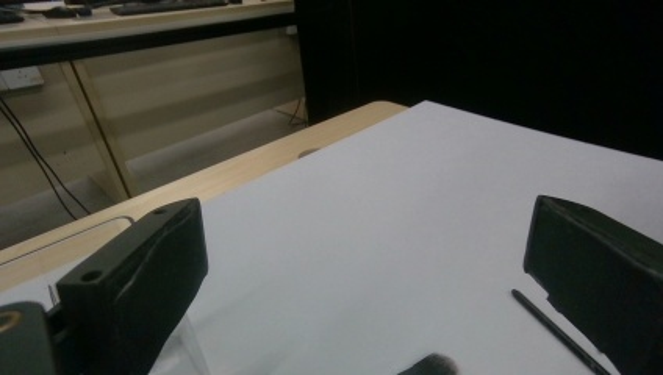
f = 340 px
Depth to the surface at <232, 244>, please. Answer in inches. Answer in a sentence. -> The range from the camera to the surface at <232, 244> is 12.0 in.
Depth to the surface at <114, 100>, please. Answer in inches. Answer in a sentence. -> The range from the camera to the surface at <114, 100> is 47.9 in.
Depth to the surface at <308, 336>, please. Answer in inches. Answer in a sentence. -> The range from the camera to the surface at <308, 336> is 9.0 in.
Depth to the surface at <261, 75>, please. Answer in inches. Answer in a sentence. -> The range from the camera to the surface at <261, 75> is 64.4 in.
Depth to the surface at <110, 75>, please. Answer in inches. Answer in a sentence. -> The range from the camera to the surface at <110, 75> is 46.3 in.
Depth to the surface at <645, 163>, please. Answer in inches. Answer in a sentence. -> The range from the camera to the surface at <645, 163> is 16.0 in.
